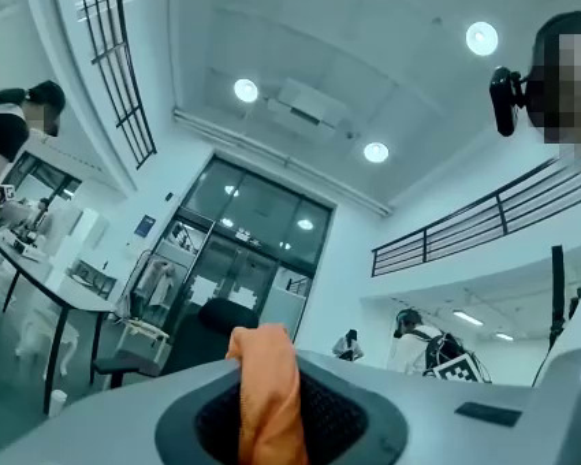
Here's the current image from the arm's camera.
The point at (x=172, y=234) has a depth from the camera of 13.4 ft.
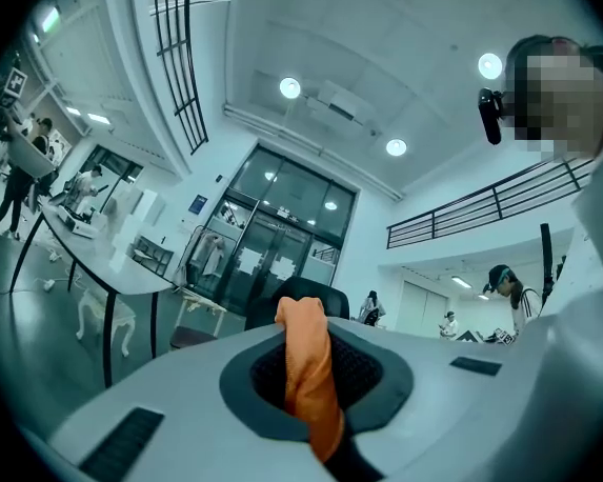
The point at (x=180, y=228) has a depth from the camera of 10.2 ft.
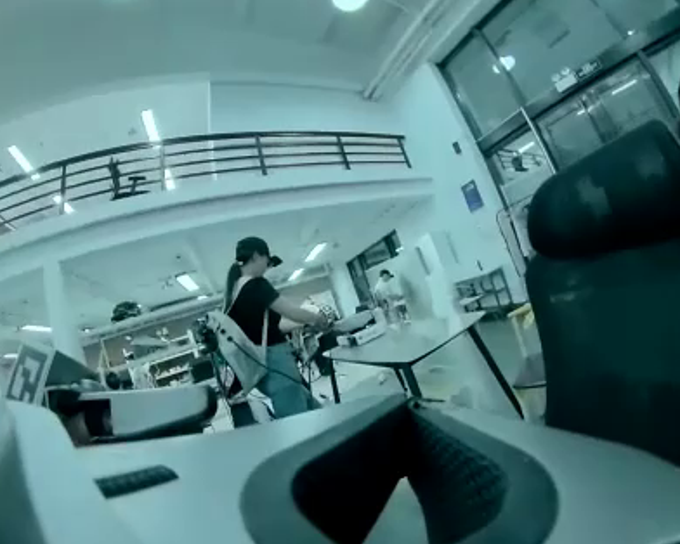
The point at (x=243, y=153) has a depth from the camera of 11.4 ft.
